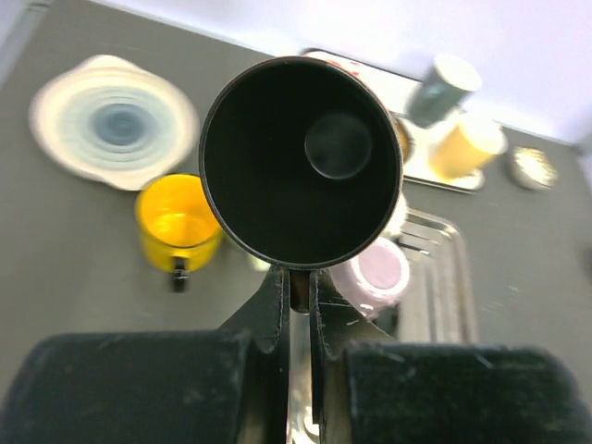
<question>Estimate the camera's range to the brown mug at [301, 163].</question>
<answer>around 6.1 inches</answer>
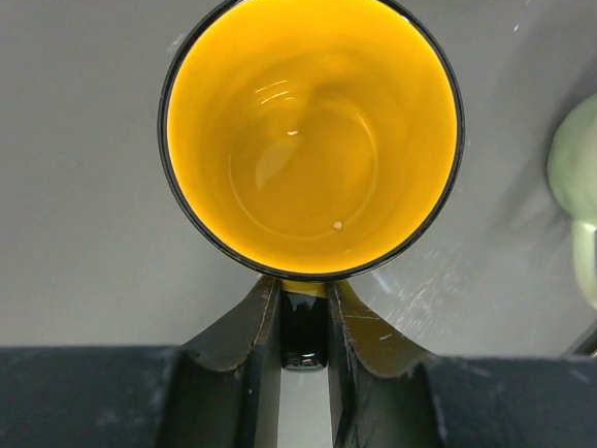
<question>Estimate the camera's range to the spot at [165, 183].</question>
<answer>around 9.2 inches</answer>
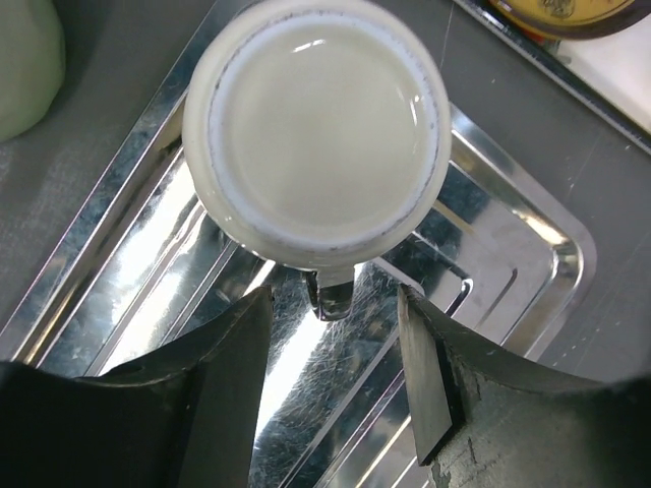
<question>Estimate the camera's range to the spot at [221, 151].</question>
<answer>around 4.4 inches</answer>
